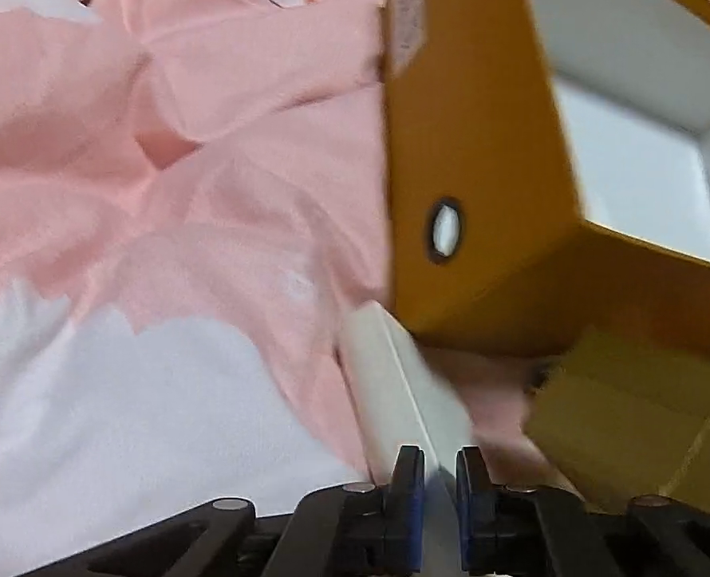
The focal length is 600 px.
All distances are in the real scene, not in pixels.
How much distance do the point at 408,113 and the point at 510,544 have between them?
0.725ft

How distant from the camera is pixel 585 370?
18.4cm

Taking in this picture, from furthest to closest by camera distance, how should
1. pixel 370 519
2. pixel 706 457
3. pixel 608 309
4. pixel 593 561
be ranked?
pixel 608 309, pixel 706 457, pixel 370 519, pixel 593 561

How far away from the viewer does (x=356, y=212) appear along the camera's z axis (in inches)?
10.70

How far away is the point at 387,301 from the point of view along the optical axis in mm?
263

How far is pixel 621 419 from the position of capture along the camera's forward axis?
162mm

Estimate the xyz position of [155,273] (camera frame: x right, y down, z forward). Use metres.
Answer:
(-0.062, -0.005, 0.177)

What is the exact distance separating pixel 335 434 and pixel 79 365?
0.073 metres

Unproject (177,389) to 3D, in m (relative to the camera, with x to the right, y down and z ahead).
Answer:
(-0.047, 0.025, 0.149)

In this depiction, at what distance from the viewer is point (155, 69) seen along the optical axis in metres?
0.259

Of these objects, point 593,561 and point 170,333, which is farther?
point 170,333

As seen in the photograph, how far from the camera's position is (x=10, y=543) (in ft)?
0.375

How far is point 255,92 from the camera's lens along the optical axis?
0.969 ft

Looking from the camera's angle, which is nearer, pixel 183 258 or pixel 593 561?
pixel 593 561

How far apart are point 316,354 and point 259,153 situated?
0.393 feet

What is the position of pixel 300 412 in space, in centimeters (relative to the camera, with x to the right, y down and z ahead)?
(-1.5, 3.3, 15.8)

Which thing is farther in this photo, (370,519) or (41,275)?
(41,275)

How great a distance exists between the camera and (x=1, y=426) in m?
0.133

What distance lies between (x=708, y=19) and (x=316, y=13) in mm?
256

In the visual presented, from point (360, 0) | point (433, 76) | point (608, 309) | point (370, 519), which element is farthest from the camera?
point (360, 0)

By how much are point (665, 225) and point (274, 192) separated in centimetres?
29.1

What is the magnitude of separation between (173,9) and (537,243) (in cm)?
25.7

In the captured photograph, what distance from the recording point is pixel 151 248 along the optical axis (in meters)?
0.187
